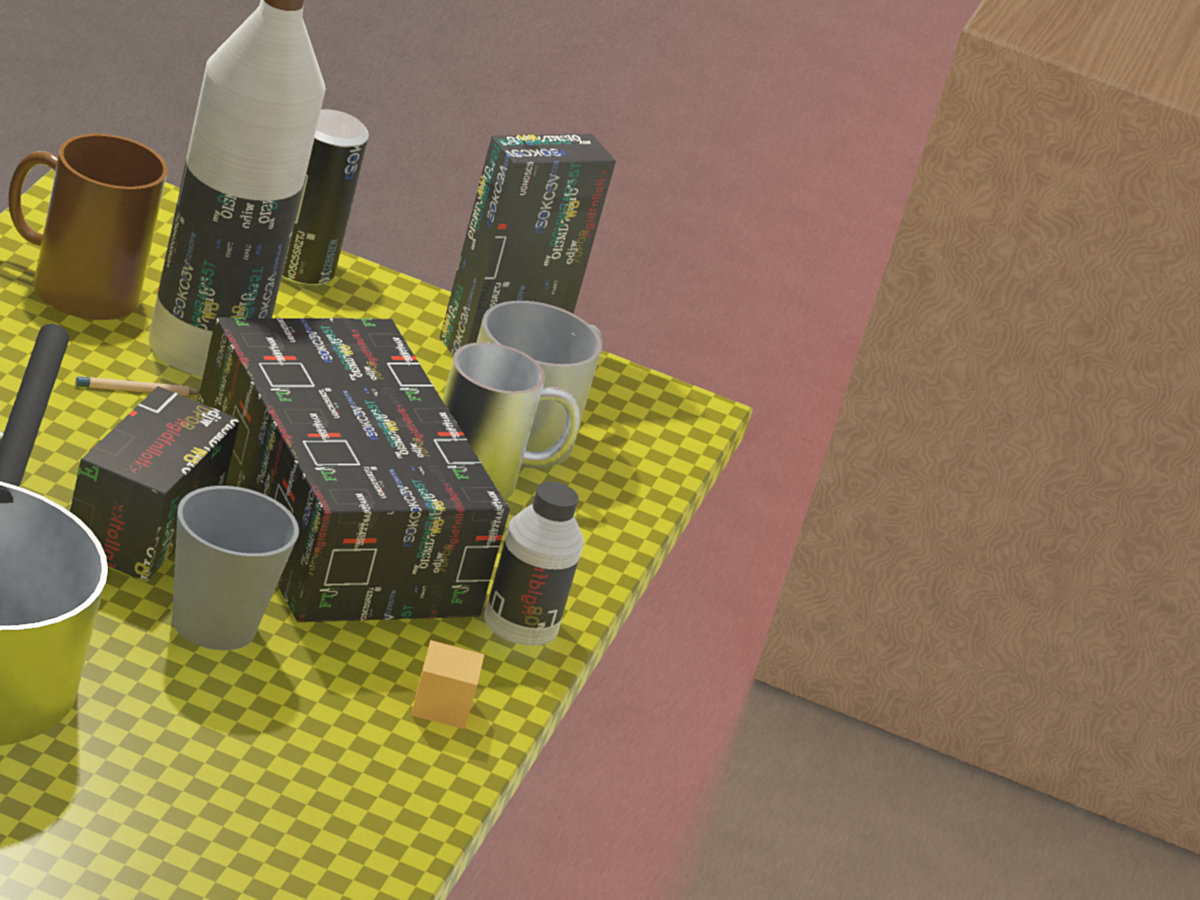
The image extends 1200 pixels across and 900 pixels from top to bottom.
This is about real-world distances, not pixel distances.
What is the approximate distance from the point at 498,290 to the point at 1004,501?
3.666 feet

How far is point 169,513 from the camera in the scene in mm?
2721

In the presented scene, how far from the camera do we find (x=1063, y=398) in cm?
397.3

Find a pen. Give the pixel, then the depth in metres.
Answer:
[132, 385], 2.931 metres

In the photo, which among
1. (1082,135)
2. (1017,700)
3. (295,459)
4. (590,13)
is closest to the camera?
(295,459)

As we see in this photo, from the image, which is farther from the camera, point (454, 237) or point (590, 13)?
point (590, 13)

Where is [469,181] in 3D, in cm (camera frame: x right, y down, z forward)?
(-16.5, -33.9, 503.3)

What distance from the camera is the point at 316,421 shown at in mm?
2783

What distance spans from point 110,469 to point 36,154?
0.390 meters

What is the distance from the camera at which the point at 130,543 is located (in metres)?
2.722

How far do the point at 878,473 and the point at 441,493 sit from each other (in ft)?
4.557

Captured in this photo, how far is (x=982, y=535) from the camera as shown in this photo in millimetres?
4069

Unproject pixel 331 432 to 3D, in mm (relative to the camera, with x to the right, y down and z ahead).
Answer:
(-187, -12, 2775)

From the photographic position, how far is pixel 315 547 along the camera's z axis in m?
2.703

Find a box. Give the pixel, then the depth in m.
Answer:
[356,467], 2.745 m

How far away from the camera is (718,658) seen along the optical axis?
425.2 cm

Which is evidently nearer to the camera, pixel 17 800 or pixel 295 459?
pixel 17 800

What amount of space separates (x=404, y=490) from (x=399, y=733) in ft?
0.589

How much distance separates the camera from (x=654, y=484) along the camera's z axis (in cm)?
300.4
